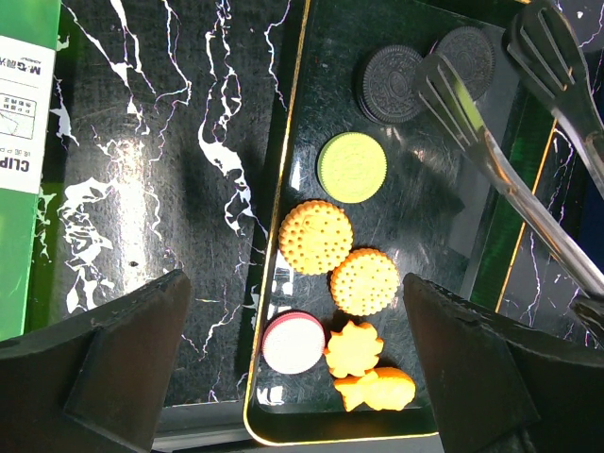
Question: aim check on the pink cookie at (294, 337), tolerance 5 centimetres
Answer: No.

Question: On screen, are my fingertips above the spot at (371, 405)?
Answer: Yes.

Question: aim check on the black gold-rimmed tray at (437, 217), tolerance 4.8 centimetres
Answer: No.

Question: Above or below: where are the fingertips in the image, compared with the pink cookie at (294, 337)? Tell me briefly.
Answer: The fingertips appear above the pink cookie at (294, 337) in the image.

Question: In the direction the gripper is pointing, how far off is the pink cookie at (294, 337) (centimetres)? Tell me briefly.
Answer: Estimated 2.6 centimetres.

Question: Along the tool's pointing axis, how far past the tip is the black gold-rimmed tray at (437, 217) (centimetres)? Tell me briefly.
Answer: 9.7 centimetres ahead.

